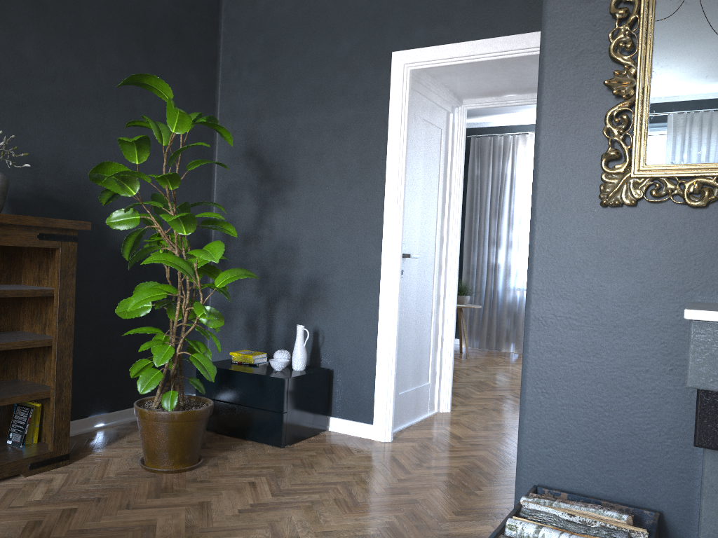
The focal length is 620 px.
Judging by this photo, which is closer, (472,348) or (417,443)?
(417,443)

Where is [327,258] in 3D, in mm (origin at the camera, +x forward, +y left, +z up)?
(3878, 199, 125)

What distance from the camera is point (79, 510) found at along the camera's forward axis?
2.47 metres

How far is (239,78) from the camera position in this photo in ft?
13.9

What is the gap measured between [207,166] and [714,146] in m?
3.23

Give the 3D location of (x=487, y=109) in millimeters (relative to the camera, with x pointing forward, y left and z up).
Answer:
(7606, -1574, 2073)

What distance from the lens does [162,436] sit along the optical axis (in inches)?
114

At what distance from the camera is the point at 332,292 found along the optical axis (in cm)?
386

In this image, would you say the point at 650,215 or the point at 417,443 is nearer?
the point at 650,215

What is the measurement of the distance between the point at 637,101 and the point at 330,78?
2311 millimetres

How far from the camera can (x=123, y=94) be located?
3639 mm

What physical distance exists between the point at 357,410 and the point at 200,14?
110 inches

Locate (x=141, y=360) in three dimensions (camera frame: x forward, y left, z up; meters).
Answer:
(3.05, 1.07, -0.40)

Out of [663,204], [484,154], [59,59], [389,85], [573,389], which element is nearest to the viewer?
[663,204]

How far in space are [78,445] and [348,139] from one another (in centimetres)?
230

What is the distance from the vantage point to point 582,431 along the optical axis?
2.04 metres

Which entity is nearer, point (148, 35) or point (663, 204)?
point (663, 204)

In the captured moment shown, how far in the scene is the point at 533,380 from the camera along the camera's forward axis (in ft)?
6.95

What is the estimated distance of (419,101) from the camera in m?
3.92

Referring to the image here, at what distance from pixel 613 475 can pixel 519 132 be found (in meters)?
6.72

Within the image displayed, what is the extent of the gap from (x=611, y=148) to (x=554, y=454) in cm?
102

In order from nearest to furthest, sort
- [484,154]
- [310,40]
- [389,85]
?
[389,85]
[310,40]
[484,154]

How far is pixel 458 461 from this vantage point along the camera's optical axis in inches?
132
